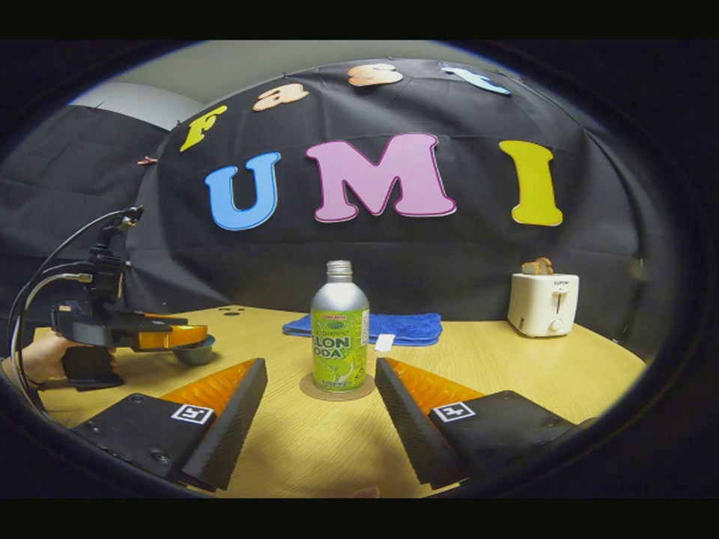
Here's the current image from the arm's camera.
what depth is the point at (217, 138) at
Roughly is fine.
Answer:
Roughly 568 millimetres
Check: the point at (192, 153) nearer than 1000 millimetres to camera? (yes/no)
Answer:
Yes
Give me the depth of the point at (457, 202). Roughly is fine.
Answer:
Roughly 531 millimetres
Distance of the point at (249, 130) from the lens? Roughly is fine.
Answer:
Roughly 596 millimetres
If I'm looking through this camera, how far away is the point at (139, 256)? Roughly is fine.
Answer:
Roughly 498 millimetres
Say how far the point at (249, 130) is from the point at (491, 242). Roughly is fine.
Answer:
Roughly 897 millimetres
